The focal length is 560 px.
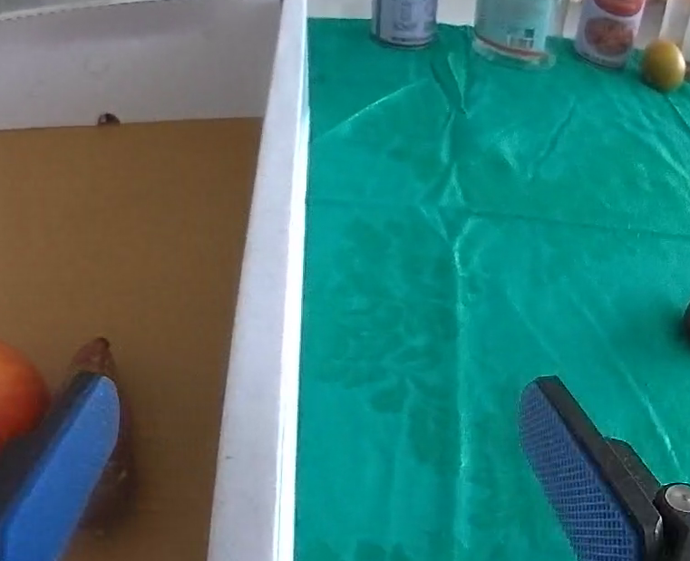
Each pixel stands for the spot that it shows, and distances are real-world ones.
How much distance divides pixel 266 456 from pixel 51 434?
0.057 metres

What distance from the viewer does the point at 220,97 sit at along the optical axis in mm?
380

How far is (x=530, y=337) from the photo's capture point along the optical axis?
0.277m

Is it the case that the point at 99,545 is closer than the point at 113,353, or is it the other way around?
the point at 99,545

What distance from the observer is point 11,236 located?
307 mm

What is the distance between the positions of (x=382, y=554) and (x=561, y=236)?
0.218 m

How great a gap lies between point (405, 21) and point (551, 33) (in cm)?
13.9

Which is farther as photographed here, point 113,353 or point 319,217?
point 319,217

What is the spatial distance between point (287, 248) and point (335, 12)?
6.385ft

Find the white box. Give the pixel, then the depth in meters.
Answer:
(258, 353), 0.150 meters

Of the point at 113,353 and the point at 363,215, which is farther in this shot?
the point at 363,215

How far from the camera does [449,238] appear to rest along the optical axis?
12.75 inches

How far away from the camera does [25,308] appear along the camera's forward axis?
0.271 meters

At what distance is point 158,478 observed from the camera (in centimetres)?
21.7

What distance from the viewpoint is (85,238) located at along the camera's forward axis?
1.013ft

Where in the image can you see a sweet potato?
(116, 490)

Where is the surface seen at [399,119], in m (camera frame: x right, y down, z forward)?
(0.042, -0.121, 0.410)

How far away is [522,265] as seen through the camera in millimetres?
311

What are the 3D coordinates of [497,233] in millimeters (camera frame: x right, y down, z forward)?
(92, -27, 329)
